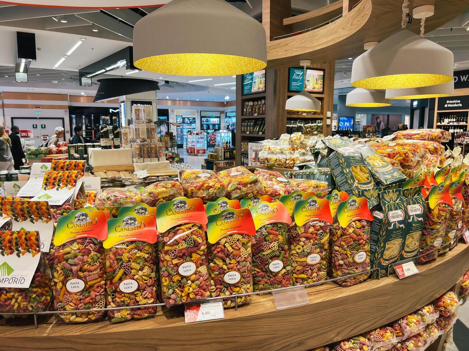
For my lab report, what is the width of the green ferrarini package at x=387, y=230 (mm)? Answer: 103
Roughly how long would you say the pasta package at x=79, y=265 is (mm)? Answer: 268
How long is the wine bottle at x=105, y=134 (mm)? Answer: 273
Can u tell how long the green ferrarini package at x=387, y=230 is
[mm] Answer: 271
